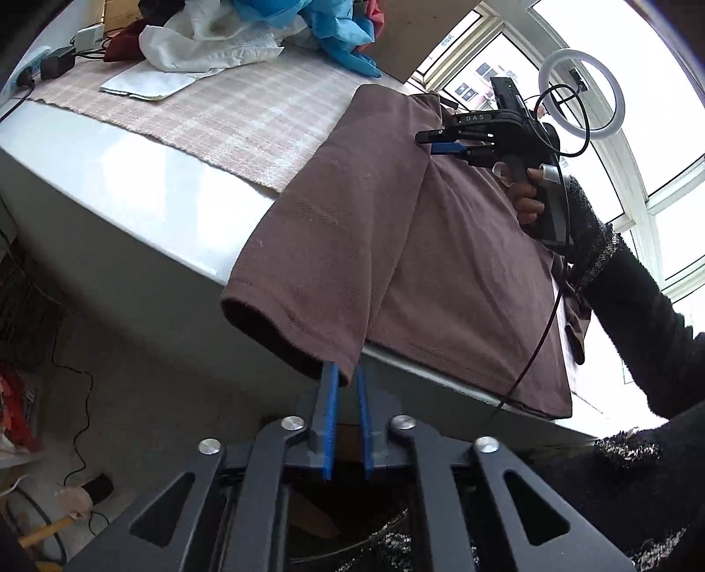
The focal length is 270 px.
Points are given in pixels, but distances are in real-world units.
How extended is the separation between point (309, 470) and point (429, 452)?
3.2 centimetres

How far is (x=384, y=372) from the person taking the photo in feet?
0.585

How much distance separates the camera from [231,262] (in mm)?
148

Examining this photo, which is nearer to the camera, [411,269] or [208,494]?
[208,494]

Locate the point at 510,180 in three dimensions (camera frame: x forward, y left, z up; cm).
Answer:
(22.5, -16.4, 12.1)

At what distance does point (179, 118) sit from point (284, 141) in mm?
102

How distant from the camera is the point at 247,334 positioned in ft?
0.421

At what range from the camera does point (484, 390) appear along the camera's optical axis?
21.2cm

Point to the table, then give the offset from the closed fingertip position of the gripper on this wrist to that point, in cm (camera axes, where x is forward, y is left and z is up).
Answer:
(132, 176), offset (-0.2, 15.0, 11.9)

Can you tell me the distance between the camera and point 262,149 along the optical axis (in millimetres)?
192

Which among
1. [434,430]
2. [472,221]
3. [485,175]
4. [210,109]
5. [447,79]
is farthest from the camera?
[447,79]

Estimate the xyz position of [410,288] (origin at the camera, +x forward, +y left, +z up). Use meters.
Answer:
(0.206, -0.047, 0.008)

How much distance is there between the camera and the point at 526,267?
13.65 inches

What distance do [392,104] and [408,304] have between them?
0.271 meters

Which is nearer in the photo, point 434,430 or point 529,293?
point 434,430

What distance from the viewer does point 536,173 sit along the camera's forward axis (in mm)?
188

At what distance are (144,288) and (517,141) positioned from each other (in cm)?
32.6

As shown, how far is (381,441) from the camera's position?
70mm
